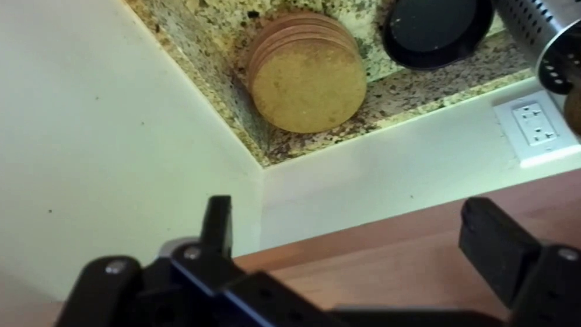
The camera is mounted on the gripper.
Less than 1000 mm between the lens and pixel (406, 159)?
yes

I'd like the distance from the camera to pixel (546, 252). Give it in millimeters. Number only.
121

From where the camera stands, is pixel (51, 16) or pixel (429, 72) closer?
pixel (51, 16)

